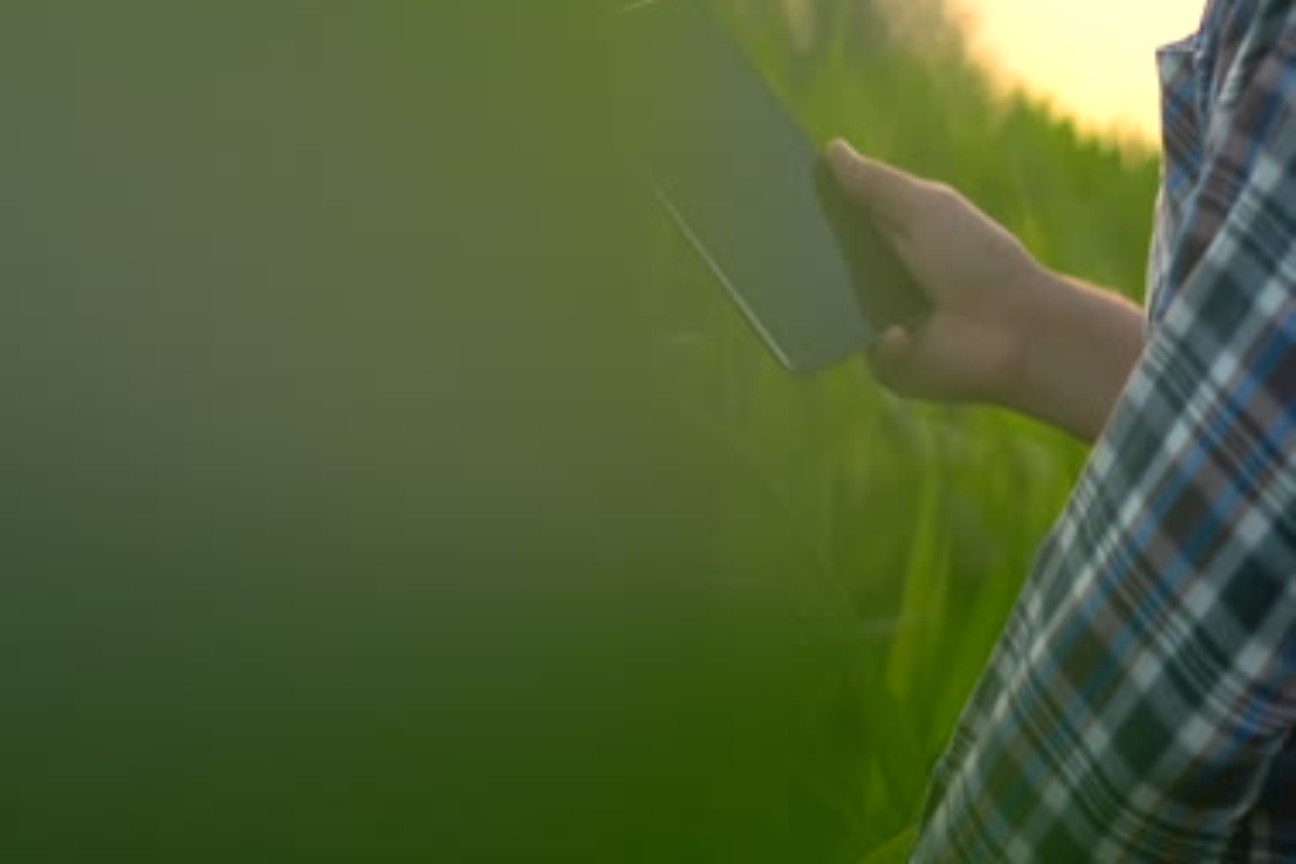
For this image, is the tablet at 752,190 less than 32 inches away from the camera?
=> no
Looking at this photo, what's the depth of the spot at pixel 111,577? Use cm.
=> 105.2 centimeters or so.
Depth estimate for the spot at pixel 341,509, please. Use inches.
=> It's about 42.9 inches away.
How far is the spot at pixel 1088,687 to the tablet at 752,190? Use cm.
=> Looks like 30.8 centimeters.
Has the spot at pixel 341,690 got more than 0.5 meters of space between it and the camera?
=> yes
